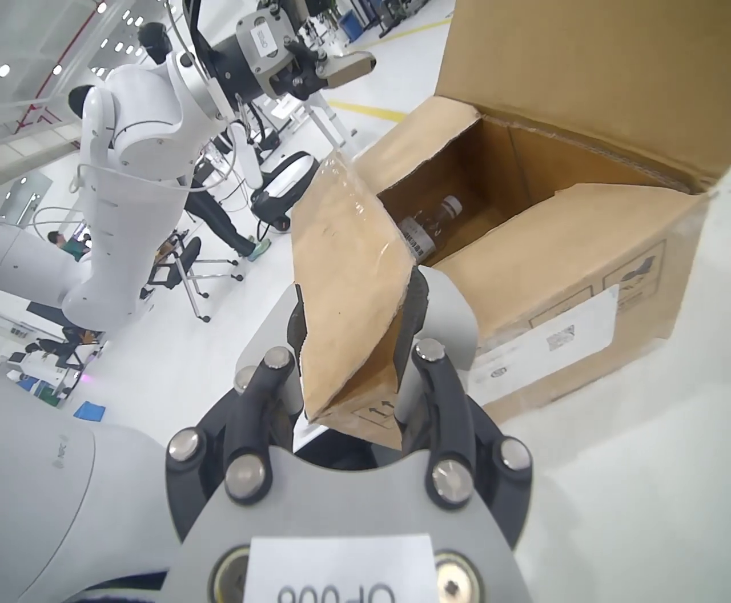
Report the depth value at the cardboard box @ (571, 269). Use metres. 0.13 m
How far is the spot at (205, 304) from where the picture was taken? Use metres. 2.73 m
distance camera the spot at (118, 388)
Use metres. 2.97 m
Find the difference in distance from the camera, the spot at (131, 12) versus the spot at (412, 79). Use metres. 2.10 m
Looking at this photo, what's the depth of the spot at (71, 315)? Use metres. 0.40 m
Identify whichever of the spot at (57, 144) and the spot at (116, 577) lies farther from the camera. The spot at (57, 144)
